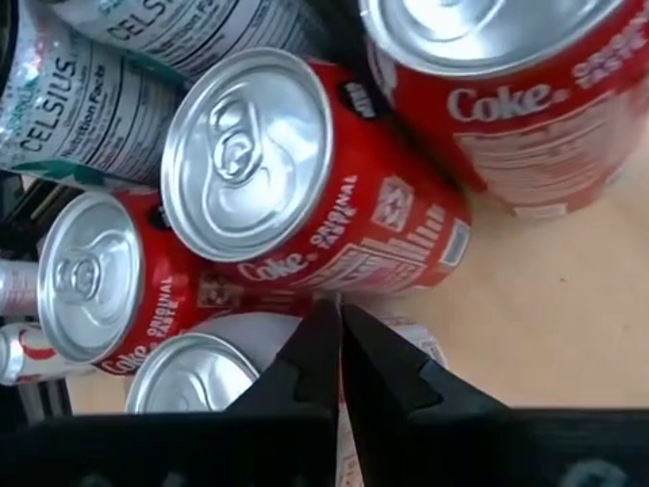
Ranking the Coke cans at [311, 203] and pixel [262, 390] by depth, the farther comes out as the Coke cans at [311, 203].
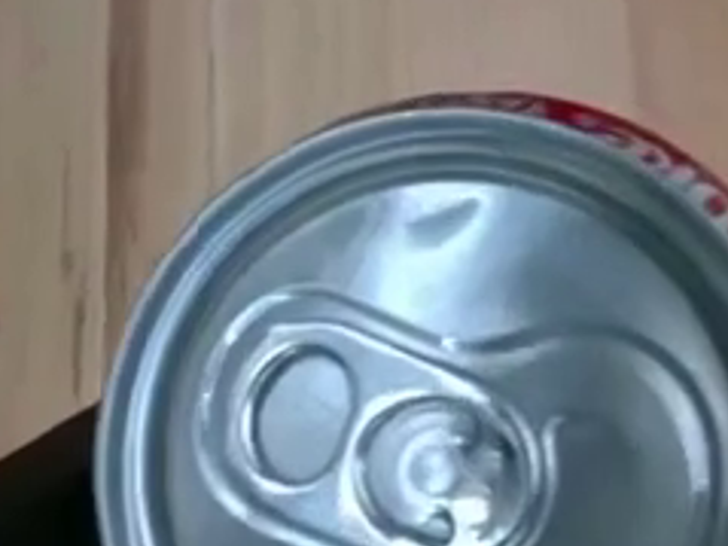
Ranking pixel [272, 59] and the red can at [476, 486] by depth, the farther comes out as pixel [272, 59].
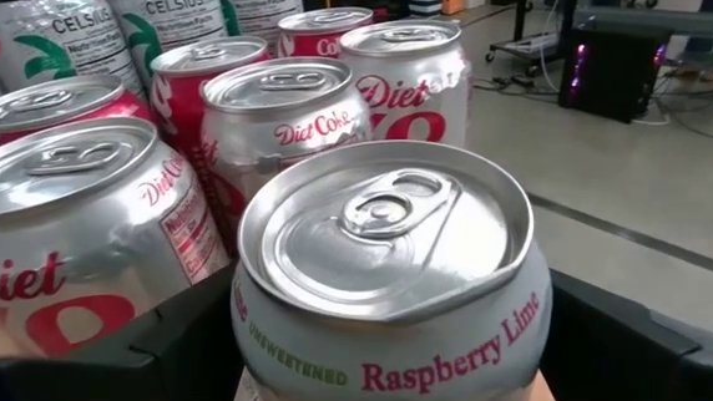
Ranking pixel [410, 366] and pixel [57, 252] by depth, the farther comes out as pixel [57, 252].
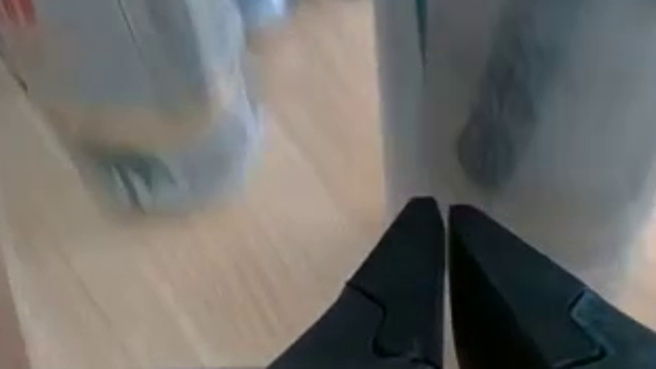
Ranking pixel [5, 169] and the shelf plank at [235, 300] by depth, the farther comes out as pixel [5, 169].
